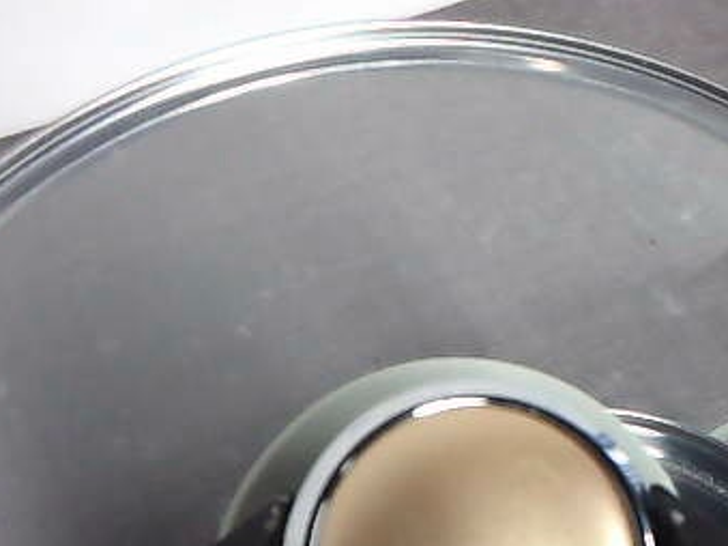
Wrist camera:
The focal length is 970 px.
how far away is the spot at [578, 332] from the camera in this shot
23.3 in

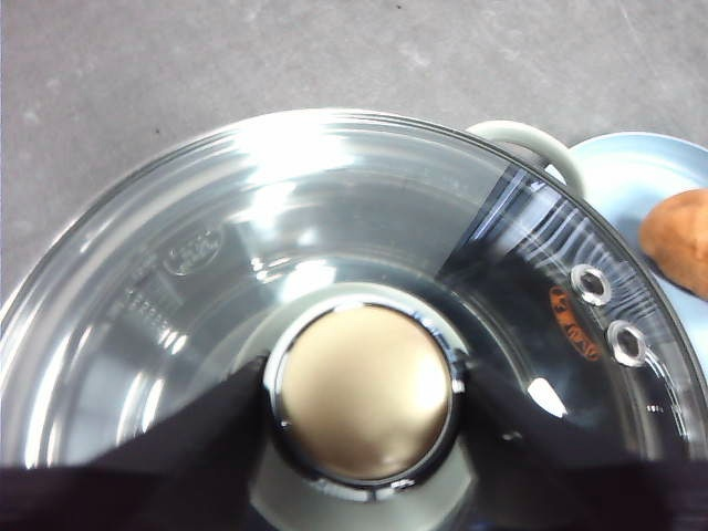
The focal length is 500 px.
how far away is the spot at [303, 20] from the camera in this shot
16.4 in

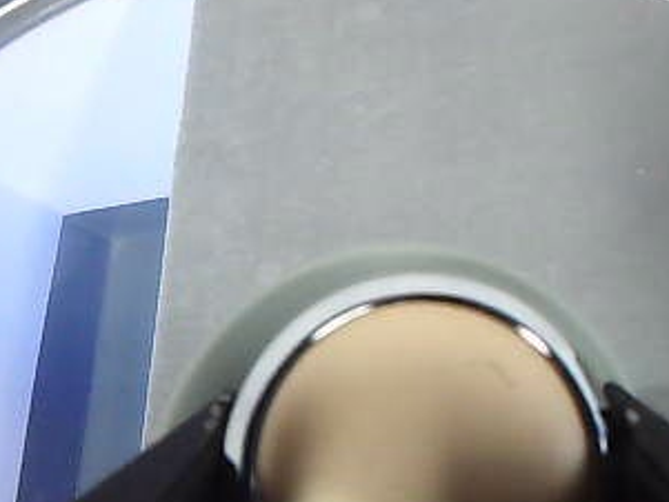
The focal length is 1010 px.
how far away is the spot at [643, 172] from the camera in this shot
18.9 in

